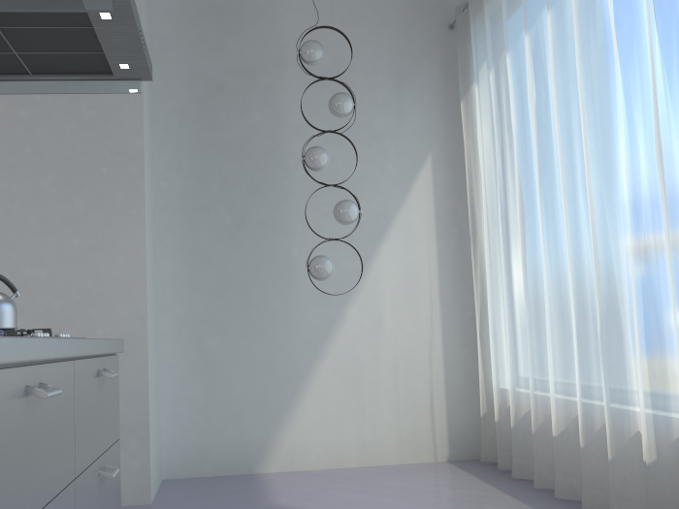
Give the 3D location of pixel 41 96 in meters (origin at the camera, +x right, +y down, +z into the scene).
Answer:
(-1.72, -0.91, 4.94)

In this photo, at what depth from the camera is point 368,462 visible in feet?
19.1

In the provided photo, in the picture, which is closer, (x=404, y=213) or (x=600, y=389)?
(x=600, y=389)

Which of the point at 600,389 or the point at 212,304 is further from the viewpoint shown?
the point at 212,304

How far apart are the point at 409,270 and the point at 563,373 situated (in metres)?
1.82

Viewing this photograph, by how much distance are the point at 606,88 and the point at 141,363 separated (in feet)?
9.43

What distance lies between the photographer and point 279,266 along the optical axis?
589 centimetres

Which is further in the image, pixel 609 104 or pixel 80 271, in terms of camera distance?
pixel 80 271

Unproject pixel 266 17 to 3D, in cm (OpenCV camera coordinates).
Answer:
(-52, -168, 605)

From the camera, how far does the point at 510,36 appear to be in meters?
4.89

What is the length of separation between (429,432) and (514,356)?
115cm

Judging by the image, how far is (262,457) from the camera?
5.75 metres

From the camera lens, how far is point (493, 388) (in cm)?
538

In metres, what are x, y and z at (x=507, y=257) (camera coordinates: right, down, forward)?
(0.99, 0.02, 5.09)

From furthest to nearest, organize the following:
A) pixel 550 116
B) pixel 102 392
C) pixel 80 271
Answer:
pixel 80 271, pixel 550 116, pixel 102 392

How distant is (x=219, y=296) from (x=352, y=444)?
1.34 m

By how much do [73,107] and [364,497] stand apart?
9.06 feet

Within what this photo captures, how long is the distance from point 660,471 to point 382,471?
8.08 ft

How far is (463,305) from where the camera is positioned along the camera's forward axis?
19.8ft

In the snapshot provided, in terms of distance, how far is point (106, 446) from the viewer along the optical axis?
10.6ft

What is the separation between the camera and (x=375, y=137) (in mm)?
6067

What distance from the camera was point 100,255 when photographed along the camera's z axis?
4896 millimetres

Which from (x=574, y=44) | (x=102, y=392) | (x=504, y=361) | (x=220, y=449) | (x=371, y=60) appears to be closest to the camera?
(x=102, y=392)
